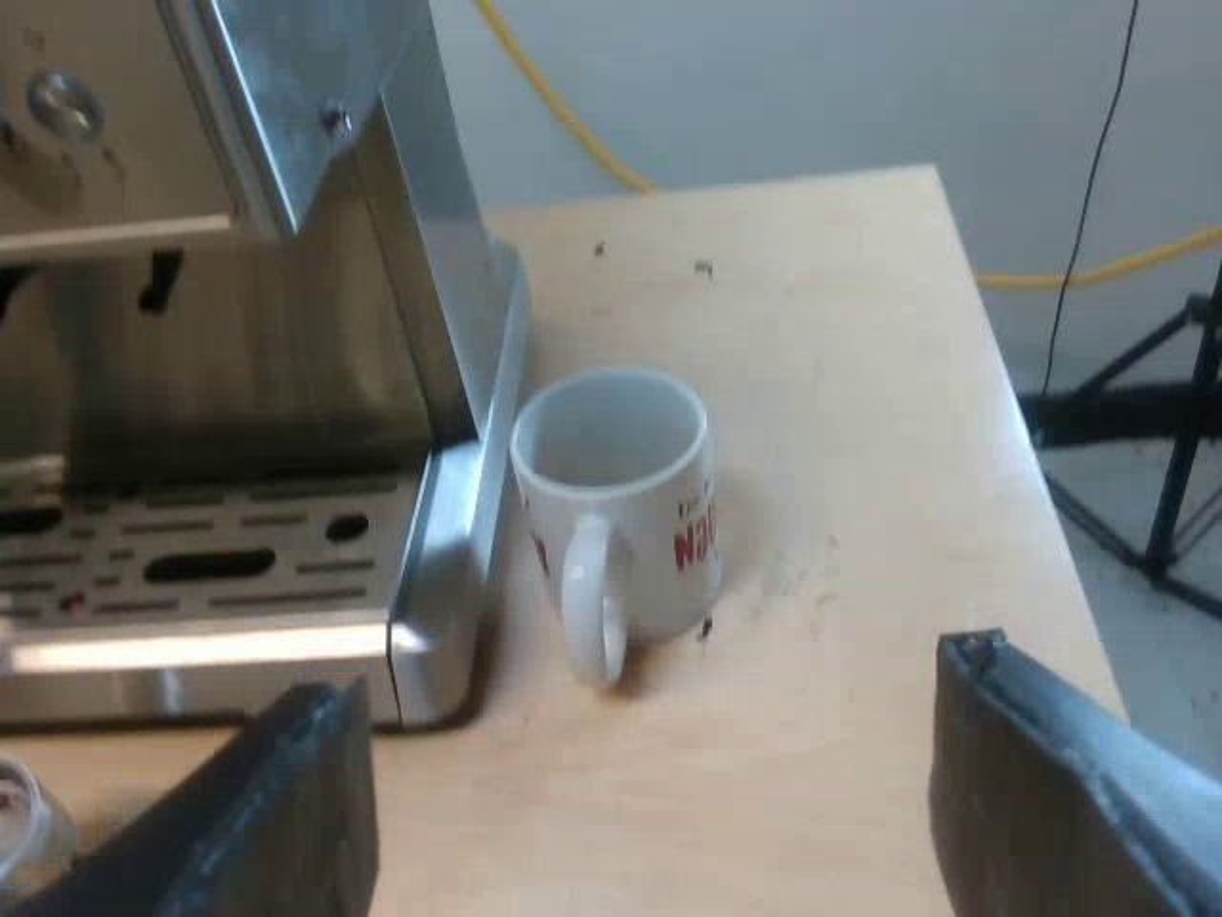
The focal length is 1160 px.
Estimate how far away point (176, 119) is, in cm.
33.2
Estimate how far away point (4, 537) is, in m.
0.531
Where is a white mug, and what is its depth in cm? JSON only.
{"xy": [615, 497], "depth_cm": 45.1}
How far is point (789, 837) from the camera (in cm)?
43.6
